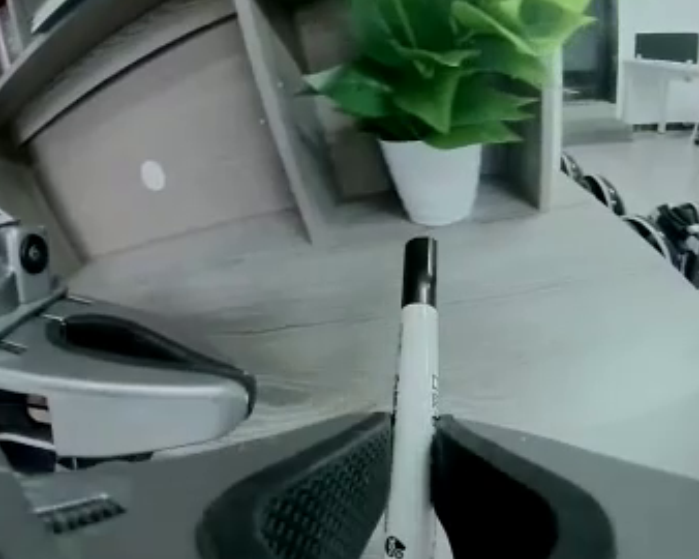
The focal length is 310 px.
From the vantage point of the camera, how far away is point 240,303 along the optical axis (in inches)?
12.02

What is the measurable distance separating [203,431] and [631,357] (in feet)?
0.722

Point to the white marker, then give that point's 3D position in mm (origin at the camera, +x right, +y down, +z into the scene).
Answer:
(410, 392), at (21, 41, 110)

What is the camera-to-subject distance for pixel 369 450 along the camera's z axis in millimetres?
93

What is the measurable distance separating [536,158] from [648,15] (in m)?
3.486

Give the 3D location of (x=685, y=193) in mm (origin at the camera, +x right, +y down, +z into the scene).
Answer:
(2028, -505, 1192)

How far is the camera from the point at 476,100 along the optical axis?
18.7 cm

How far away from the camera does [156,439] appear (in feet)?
0.335

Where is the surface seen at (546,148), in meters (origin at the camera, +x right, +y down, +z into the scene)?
(0.183, -0.125, 0.241)

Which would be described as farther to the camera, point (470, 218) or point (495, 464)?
point (470, 218)

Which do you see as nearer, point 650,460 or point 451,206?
point 650,460

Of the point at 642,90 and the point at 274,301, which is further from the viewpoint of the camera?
the point at 642,90

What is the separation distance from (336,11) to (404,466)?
430 mm

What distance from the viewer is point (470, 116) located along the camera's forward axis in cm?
18.8

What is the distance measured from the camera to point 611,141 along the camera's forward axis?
198.9 centimetres

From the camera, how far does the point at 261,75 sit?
0.805 feet

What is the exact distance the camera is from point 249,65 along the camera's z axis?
35.2 centimetres

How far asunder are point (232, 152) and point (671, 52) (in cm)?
301.2
